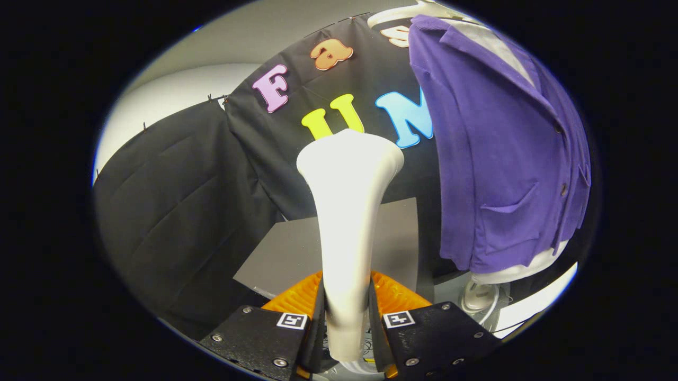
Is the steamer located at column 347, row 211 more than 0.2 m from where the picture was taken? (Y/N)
N.
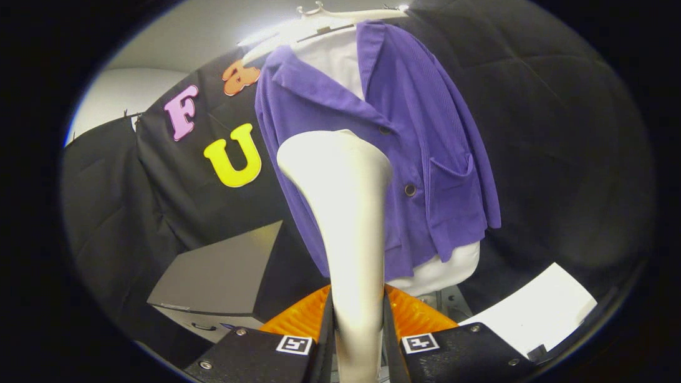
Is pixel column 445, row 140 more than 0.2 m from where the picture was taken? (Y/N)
Y.
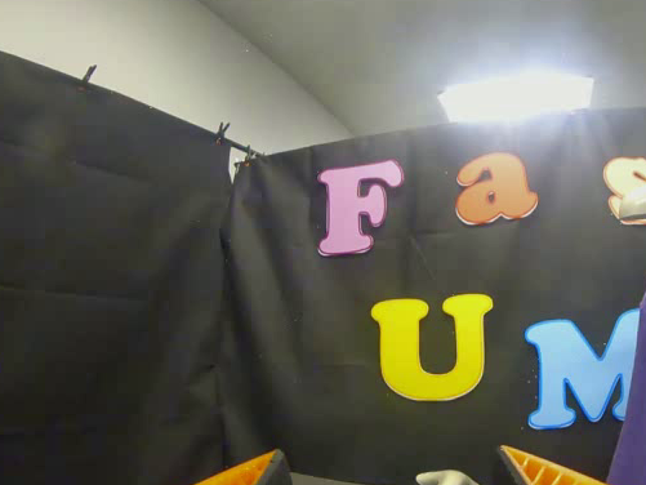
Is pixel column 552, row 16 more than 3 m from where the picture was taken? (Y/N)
N.
